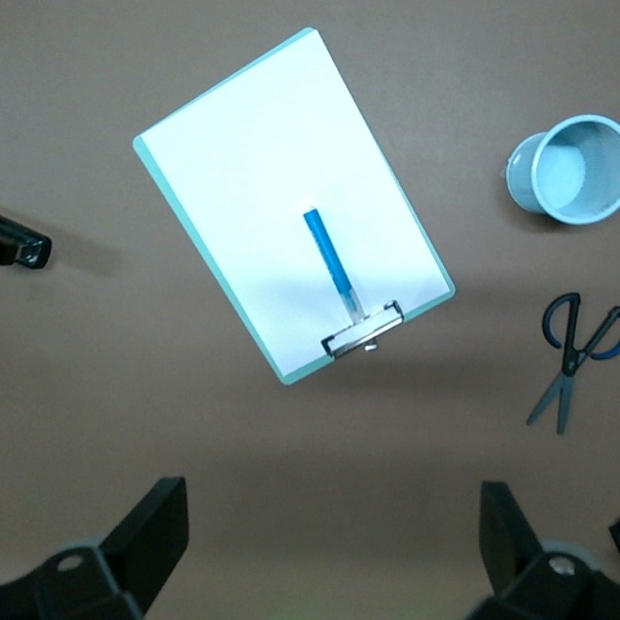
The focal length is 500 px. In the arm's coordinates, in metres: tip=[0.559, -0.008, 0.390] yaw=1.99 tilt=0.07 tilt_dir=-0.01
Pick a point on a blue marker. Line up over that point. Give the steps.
Blue marker: at (349, 297)
Where the gripper would land: (368, 302)
Error right in the picture ≈ -0.020 m
Error up in the picture ≈ 0.006 m
Picture right, in the arm's axes = (cos(yaw), sin(yaw)) = (cos(1.99), sin(1.99)) = (-0.407, 0.913)
Picture up, in the arm's axes = (-sin(yaw), cos(yaw)) = (-0.913, -0.407)
Move = error right * picture right + error up * picture up = -0.020 * (-0.407, 0.913) + 0.006 * (-0.913, -0.407) = (0.003, -0.021) m
New position = tip + move = (0.559, -0.008) + (0.003, -0.021) = (0.562, -0.029) m
Distance to move = sqrt(0.003^2 + (-0.021)^2) = 0.021 m
Already lined up (within 0.02 m)? 0.021 >= 0.02, so no
